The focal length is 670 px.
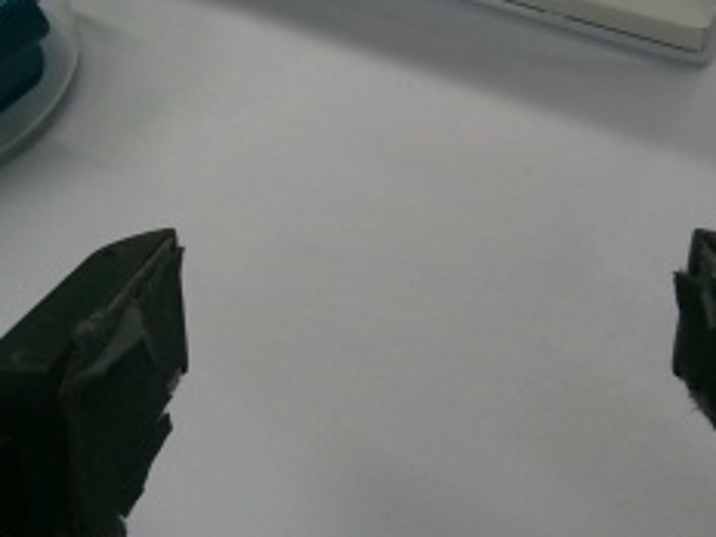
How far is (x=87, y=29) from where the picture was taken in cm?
30.4

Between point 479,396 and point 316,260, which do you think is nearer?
point 479,396

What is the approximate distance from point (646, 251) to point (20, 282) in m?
0.208

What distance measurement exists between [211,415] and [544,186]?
129 millimetres

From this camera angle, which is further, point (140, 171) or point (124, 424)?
point (140, 171)

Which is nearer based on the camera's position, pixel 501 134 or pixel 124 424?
pixel 124 424

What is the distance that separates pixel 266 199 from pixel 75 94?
10.8 centimetres

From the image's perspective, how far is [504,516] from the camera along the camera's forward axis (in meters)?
0.173

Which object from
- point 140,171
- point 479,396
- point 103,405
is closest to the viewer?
point 103,405

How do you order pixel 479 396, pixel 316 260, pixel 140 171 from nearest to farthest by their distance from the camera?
pixel 479 396 < pixel 316 260 < pixel 140 171

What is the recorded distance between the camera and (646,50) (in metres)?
0.249

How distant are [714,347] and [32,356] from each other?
7.9 centimetres

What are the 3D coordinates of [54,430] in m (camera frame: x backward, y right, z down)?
(-0.066, -0.029, 0.016)

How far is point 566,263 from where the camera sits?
208 millimetres

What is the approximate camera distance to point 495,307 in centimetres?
20.4

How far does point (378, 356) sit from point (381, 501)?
0.041 metres

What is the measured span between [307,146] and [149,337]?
17.3 centimetres

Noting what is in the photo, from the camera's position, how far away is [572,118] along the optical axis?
23.8cm

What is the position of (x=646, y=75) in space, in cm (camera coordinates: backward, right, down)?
(-24.4, 10.8, -7.2)

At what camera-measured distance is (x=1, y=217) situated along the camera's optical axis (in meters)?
0.249

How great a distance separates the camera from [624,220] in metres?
0.213

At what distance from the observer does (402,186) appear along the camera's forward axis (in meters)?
0.232

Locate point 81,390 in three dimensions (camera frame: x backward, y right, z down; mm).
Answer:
(-68, -27, 12)
